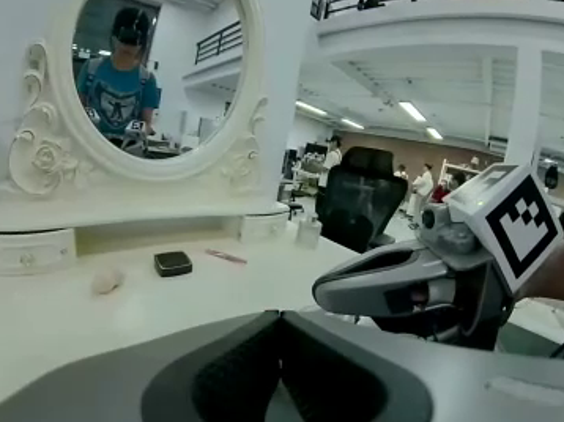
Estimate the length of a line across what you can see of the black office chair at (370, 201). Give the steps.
Actual size: about 46.4 cm
Opposite edges: (328, 180), (395, 213)
Apparent size = sqrt((395 - 328)^2 + (213 - 180)^2) = 75 px
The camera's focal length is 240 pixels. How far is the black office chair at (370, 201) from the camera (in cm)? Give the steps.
Distance from the camera = focal length * actual size / apparent size = 240 * 46.4 / 75 = 148.5 cm
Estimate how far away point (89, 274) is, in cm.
35.1
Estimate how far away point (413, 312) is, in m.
0.15
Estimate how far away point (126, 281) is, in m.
0.37
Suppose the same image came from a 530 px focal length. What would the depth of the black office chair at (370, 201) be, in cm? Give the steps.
Distance from the camera = focal length * actual size / apparent size = 530 * 46.4 / 75 = 327.9 cm
